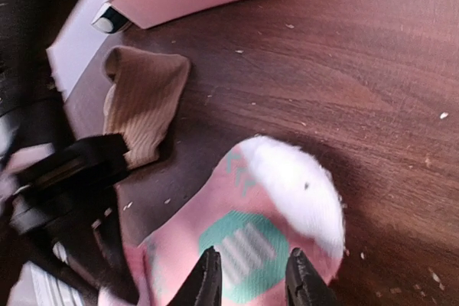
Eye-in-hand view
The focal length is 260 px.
Measured at the fingertips, my distance to the pink sock at (x=268, y=202) is 1.4 in.
In the plane perpendicular to the gripper's axis, the tool must move to align with the tan sock at (x=141, y=99) by 3.8 in to the left and 0.7 in up.
